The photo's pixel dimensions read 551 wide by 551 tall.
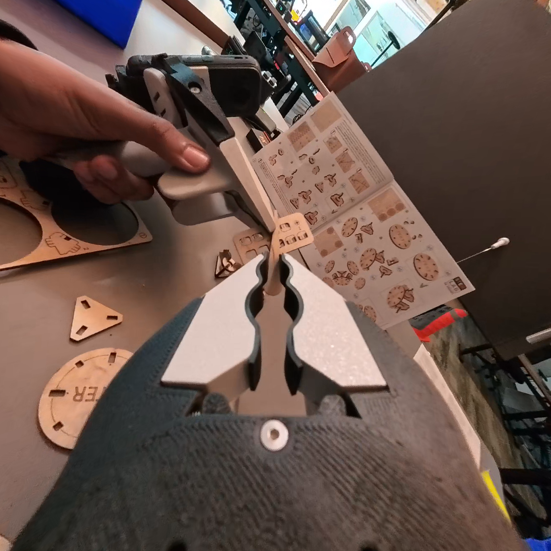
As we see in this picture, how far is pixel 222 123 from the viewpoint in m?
0.147

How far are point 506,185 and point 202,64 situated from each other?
389 millimetres

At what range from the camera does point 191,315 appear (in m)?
0.086

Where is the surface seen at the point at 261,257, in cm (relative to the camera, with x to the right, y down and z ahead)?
(-0.7, -0.9, 12.4)

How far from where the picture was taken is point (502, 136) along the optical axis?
313 mm

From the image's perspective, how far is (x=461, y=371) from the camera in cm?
311.9

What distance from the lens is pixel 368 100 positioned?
37.4 centimetres

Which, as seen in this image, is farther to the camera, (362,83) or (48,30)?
(362,83)

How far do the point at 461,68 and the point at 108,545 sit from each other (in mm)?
545

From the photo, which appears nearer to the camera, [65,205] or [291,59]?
[65,205]

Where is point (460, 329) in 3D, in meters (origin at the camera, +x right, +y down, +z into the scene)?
(3.286, 0.961, 4.107)

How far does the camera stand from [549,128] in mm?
297

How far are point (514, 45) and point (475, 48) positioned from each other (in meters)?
0.045

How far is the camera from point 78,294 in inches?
6.04

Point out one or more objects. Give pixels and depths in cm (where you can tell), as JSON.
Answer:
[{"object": "large cut-out board", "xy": [89, 247], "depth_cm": 16.4}, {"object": "triangle plate", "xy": [92, 317], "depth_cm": 15.0}, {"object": "pale wooden stick", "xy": [272, 283]}, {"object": "round disc", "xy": [74, 396], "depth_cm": 12.7}, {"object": "open instruction sheet", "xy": [372, 226], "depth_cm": 33.6}, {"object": "dark box", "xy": [447, 149], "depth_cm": 33.3}]

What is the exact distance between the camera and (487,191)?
1.025 ft

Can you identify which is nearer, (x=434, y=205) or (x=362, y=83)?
(x=434, y=205)

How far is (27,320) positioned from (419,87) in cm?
52.5
